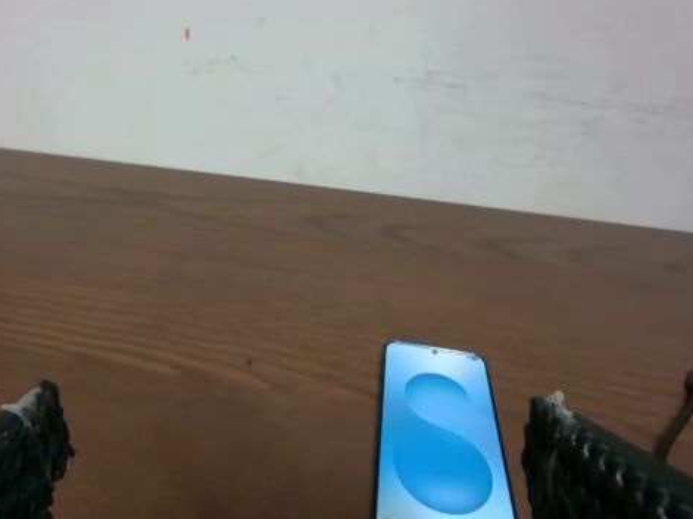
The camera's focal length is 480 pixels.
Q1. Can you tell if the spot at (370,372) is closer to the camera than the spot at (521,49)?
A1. yes

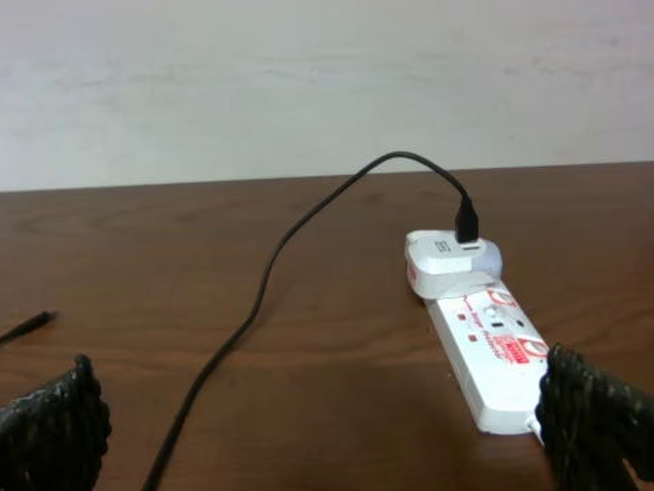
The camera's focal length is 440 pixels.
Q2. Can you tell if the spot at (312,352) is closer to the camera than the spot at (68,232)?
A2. yes

